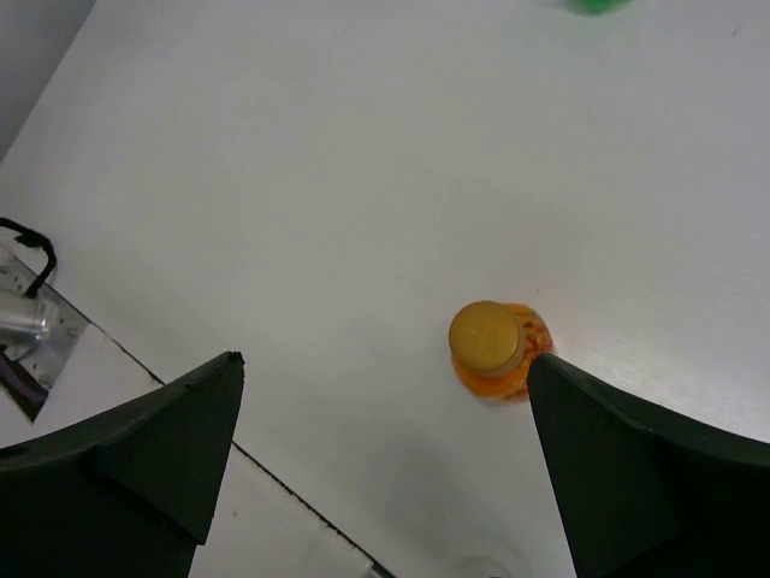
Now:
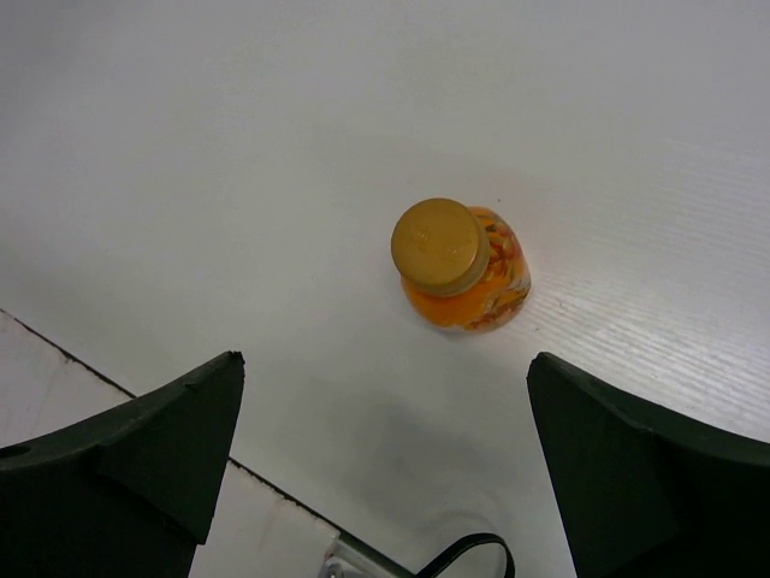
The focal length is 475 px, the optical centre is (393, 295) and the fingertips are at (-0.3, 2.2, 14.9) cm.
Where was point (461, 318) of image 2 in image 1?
[498, 392]
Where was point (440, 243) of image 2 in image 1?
[488, 338]
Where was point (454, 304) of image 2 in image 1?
[494, 382]
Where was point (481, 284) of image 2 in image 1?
[517, 369]
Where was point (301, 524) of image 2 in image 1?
[340, 551]
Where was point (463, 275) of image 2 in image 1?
[504, 363]
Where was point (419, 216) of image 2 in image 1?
[472, 315]
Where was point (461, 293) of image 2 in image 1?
[501, 375]
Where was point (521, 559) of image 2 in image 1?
out of view
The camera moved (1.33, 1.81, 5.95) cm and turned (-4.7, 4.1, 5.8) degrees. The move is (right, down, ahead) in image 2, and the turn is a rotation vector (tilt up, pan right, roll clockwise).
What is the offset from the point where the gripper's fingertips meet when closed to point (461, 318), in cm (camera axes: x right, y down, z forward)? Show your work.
Match in image 1: (498, 392)
Lens distortion: small
With the camera's turn undone = (498, 392) rotated by (4.7, -4.1, -5.8) degrees = (469, 342)
Parallax in y = 342 - 318 = 24 px
Pixels from centre = 342 - 295 = 47 px
Depth = (focal length * move down - pixels from centre * move ahead) / parallax = (475 * 1.81 - 47 * 5.95) / 24 = (859.75 - 279.65) / 24 = 580.1 / 24 = 24.2 cm
Right of the camera = (x - centre x) * depth / focal length = (461 - 393) * 24.2 / 475 = 3.5 cm
Down from the camera = (y - centre y) * depth / focal length = (318 - 295) * 24.2 / 475 = 1.2 cm
Offset = (right, down, depth) - fingertips = (3.5, 1.2, 24.2) - (-0.3, 2.2, 14.9) = (3.8, -1.0, 9.3) cm
Between the fingers? no
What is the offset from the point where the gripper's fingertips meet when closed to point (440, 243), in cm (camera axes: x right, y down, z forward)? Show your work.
Match in image 1: (488, 338)
Lens distortion: small
With the camera's turn undone = (488, 338) rotated by (4.7, -4.1, -5.8) degrees = (455, 291)
Parallax in y = 291 - 243 = 48 px
Pixels from centre = 291 - 295 = -4 px
Depth = (focal length * move down - pixels from centre * move ahead) / parallax = (475 * 1.81 - (-4) * 5.95) / 48 = (859.75 - (-23.8)) / 48 = 883.55 / 48 = 18.4 cm
Right of the camera = (x - centre x) * depth / focal length = (440 - 393) * 18.4 / 475 = 1.8 cm
Down from the camera = (y - centre y) * depth / focal length = (243 - 295) * 18.4 / 475 = -2.0 cm
Offset = (right, down, depth) - fingertips = (1.8, -2.0, 18.4) - (-0.3, 2.2, 14.9) = (2.1, -4.2, 3.5) cm
Between the fingers? no
